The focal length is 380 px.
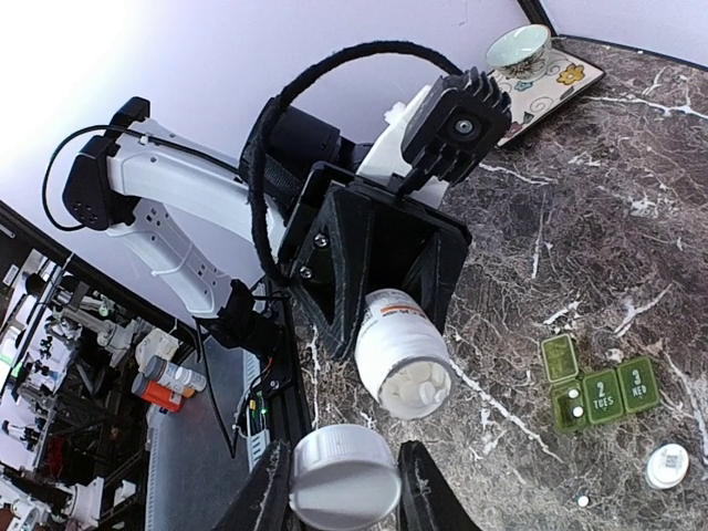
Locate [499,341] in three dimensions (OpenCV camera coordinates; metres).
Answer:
(0.154, 0.074, 0.349)

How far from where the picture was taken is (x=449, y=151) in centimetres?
16.5

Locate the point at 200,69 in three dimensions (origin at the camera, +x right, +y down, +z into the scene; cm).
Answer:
(-23.6, -32.6, 54.0)

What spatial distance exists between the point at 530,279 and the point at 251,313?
396 millimetres

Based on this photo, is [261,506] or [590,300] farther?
[590,300]

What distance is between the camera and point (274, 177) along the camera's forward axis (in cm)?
26.7

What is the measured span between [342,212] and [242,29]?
52.7cm

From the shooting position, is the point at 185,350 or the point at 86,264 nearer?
the point at 86,264

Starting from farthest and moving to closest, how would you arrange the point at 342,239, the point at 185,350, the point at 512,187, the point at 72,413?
the point at 72,413 → the point at 185,350 → the point at 512,187 → the point at 342,239

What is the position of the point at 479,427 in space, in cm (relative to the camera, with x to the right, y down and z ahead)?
(12.5, 14.8, 31.2)

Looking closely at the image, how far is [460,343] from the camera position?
38.1 cm

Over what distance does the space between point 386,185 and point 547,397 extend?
232mm

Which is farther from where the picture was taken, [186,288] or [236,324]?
[236,324]

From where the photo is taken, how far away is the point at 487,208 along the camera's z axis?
456mm

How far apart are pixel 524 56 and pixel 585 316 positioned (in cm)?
41.7

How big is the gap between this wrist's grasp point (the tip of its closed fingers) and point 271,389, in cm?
47.7

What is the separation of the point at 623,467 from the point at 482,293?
0.234 metres

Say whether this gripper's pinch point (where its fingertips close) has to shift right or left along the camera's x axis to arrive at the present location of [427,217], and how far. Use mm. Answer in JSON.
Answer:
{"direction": "right", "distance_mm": 44}

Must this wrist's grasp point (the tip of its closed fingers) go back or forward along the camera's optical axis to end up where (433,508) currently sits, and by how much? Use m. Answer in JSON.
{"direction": "back", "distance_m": 0.031}

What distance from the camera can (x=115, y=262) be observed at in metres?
0.685

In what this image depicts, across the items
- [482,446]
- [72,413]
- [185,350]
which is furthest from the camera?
[72,413]

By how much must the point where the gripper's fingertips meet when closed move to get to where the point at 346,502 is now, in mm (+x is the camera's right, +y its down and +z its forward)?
(0, 6, -12)

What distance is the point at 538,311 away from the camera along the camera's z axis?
33.5 cm

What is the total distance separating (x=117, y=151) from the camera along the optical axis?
28.6 centimetres

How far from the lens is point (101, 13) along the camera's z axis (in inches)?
17.28

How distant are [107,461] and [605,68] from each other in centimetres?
376.7

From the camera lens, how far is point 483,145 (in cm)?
15.8
